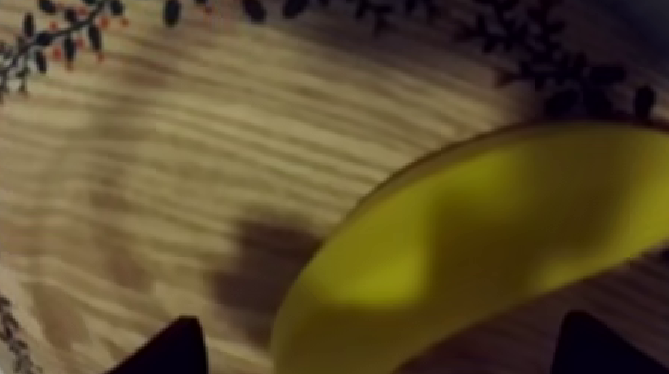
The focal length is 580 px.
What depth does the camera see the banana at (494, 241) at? Depth: 0.141 metres.
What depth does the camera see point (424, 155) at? Depth: 0.150 metres.
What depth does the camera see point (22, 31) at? Depth: 0.167 metres.
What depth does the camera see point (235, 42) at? Depth: 0.149 metres.
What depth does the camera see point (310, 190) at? Depth: 0.166 metres.
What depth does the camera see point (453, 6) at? Depth: 0.128 metres.
